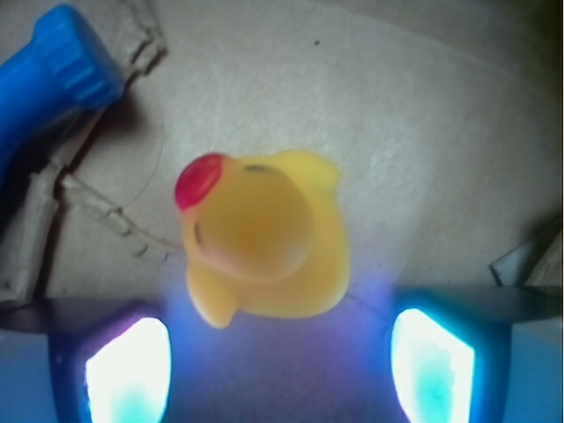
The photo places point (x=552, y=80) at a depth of 6 cm.
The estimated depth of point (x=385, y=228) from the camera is 6 cm.
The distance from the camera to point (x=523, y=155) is 6 cm.
